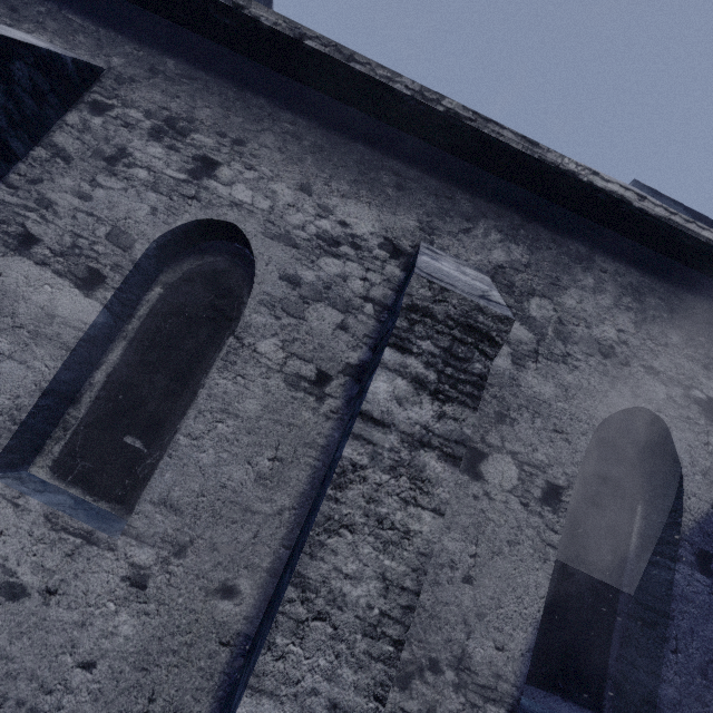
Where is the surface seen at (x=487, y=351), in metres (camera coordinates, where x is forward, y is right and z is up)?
(2.16, 0.79, 0.03)

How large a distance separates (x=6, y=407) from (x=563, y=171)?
5154mm

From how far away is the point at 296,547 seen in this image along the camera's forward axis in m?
2.18

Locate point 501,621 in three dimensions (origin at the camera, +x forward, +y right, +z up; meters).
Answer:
(2.77, 1.13, -2.05)

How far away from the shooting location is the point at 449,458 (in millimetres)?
1961

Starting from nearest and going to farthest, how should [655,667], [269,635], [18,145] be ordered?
[269,635], [655,667], [18,145]

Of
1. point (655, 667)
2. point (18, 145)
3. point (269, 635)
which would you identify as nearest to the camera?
point (269, 635)

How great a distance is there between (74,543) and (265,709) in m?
1.93

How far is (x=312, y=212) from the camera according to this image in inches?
137

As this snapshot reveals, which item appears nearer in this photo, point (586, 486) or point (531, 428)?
point (531, 428)

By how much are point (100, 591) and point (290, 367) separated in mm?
2061

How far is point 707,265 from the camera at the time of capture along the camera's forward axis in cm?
371

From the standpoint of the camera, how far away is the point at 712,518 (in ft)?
10.4

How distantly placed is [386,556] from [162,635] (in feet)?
6.27

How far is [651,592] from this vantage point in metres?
3.13

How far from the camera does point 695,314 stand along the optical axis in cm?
371

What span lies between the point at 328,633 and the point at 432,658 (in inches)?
60.9

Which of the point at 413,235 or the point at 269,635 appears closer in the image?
the point at 269,635

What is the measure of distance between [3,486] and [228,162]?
3.27 m

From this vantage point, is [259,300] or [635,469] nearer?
[259,300]

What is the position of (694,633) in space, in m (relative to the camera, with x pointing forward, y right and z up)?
(2.91, 2.76, -2.26)

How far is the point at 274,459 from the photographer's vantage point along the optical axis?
9.39 feet

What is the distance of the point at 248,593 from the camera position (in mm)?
2609
